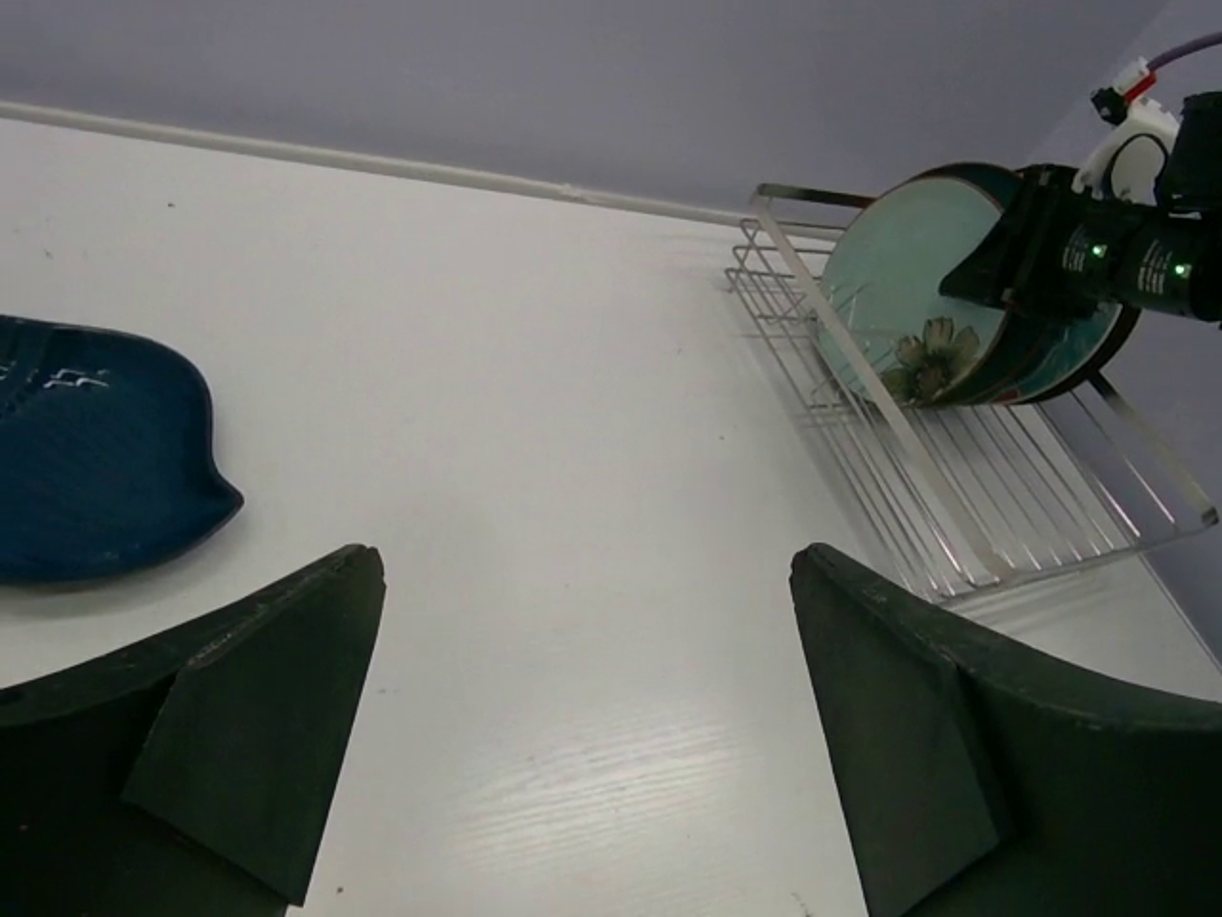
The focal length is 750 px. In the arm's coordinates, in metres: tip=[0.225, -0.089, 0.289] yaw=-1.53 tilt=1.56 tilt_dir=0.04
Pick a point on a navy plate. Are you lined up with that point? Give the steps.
Navy plate: pixel (111, 486)
Going straight down, the gripper lands at: (396, 843)
Gap right in the image ≈ -0.177 m
Gap up in the image ≈ 0.152 m
Image right, in the arm's axes = (cos(yaw), sin(yaw)) = (cos(-1.53), sin(-1.53)) = (0.041, -0.999)
Image up, in the arm's axes = (-sin(yaw), cos(yaw)) = (0.999, 0.041)
Move = gap right × image right + gap up × image up = -0.177 × (0.041, -0.999) + 0.152 × (0.999, 0.041) = (0.145, 0.183) m
New position = tip + move = (0.225, -0.089) + (0.145, 0.183) = (0.370, 0.094) m
Distance to move = √(0.145² + 0.183²) = 0.233 m
Lined up (within 0.02 m)? 0.233 ≥ 0.02, so no
